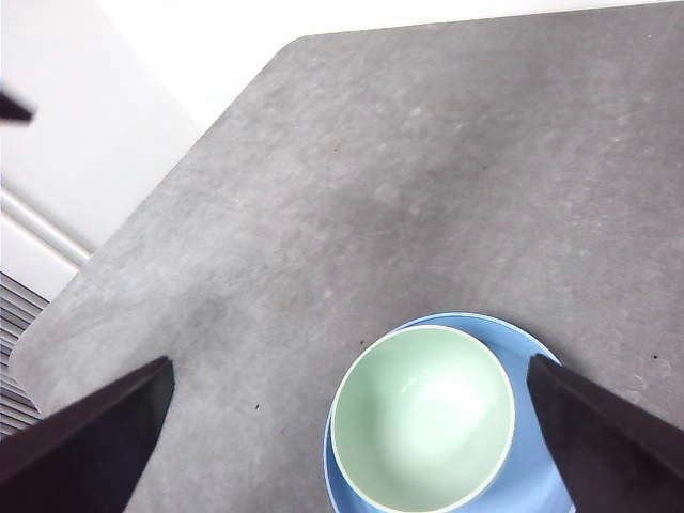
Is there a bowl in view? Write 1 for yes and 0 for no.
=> 1
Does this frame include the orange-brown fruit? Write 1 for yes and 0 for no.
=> 0
